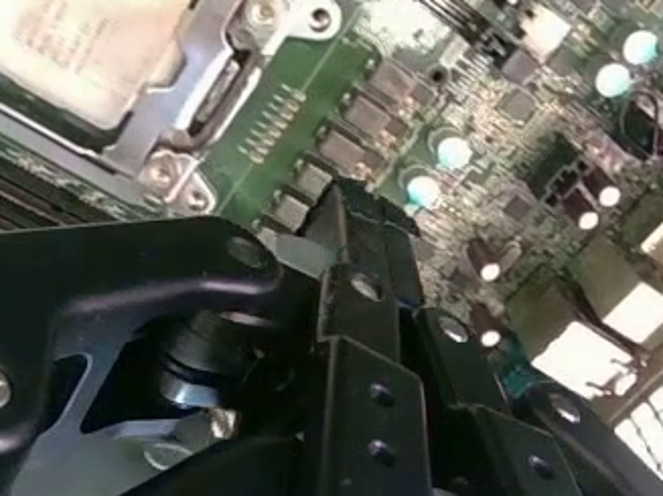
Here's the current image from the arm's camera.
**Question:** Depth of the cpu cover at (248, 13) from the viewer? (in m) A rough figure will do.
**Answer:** Looks like 0.18 meters.

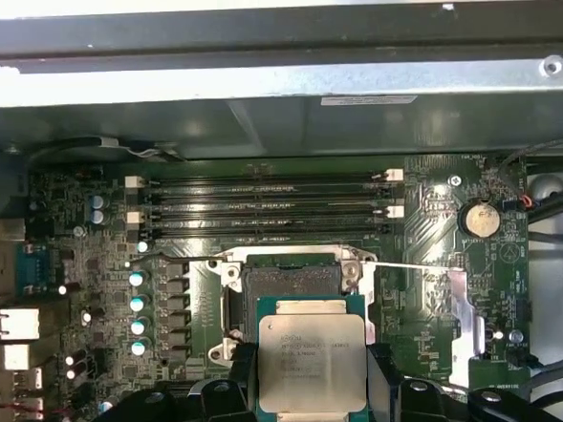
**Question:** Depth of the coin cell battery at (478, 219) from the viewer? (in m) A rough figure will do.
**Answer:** Looks like 0.22 meters.

